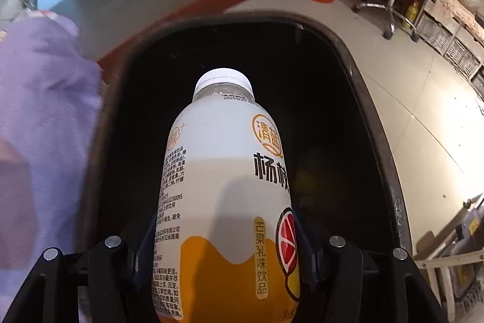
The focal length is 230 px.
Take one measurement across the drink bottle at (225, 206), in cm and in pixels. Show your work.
Real span ≈ 5.5 cm
Endpoints: (157, 206), (291, 206)
Span in the image = 291 − 157 = 134 px
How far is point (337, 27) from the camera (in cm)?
104.4
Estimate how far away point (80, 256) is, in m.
0.067
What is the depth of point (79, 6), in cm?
131.4
